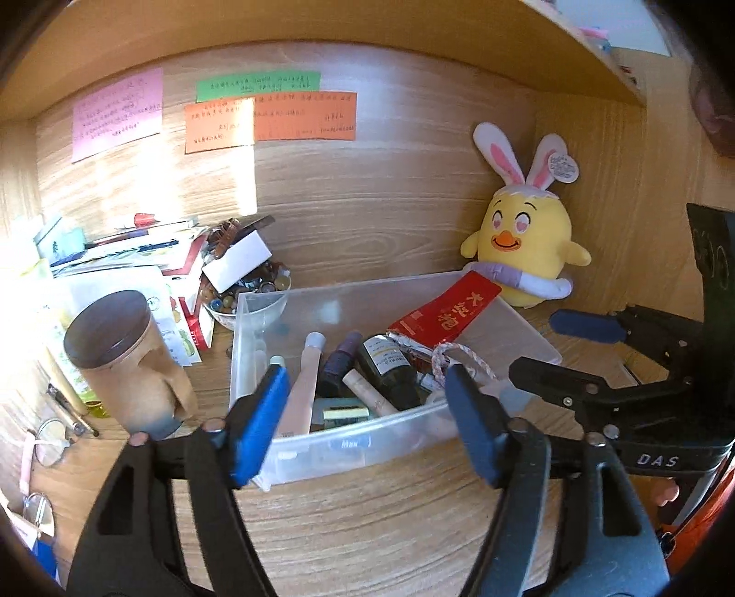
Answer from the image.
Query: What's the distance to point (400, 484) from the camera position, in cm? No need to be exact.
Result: about 18cm
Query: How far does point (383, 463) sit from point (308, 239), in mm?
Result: about 281mm
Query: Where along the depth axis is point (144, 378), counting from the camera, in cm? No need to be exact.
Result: about 15cm
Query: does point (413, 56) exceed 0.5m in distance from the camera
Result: no
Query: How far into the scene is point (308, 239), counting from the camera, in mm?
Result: about 362mm
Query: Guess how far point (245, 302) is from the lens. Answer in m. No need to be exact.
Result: about 0.25m
